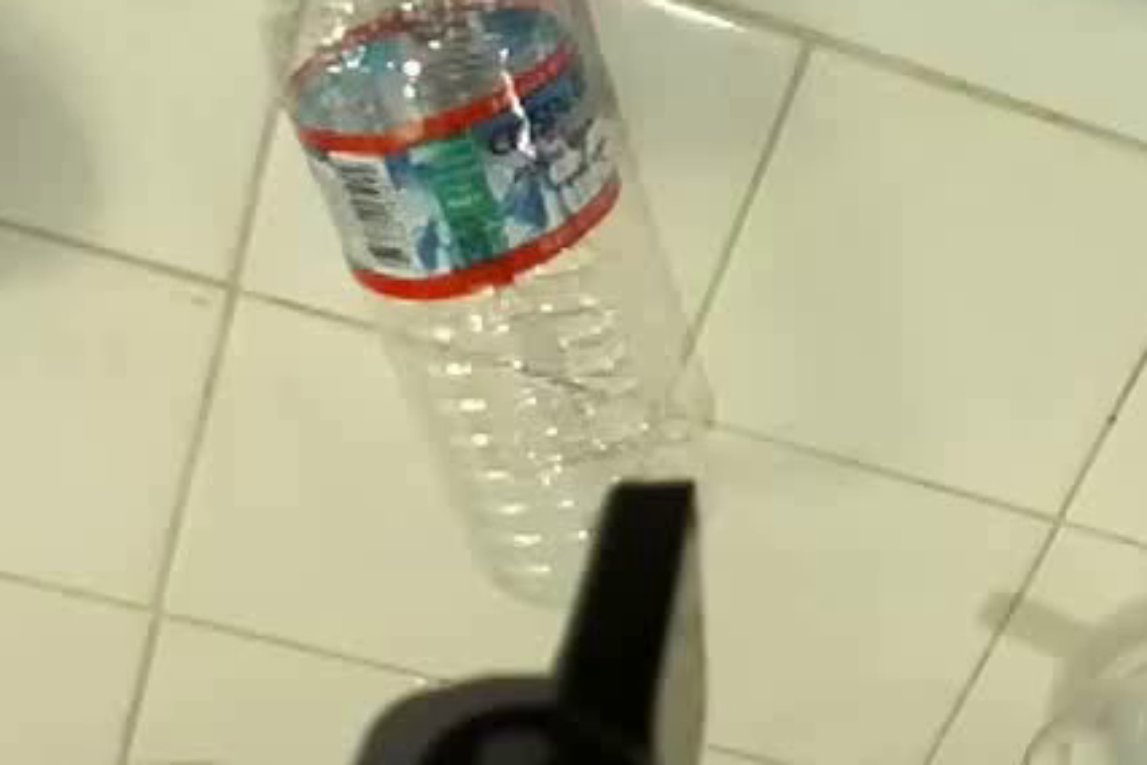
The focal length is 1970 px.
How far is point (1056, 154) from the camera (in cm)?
48.0
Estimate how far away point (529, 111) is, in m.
0.409
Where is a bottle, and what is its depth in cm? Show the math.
Location: (434, 39)
Endpoints: (333, 220), (620, 126)
Size in pixels = √((620 - 333)² + (220 - 126)²) = 302 px
True size ≈ 6.4 cm
Depth = focal length · true size / size in pixels = 1970 · 6.4 / 302 = 41.7 cm
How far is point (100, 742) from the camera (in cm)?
57.5
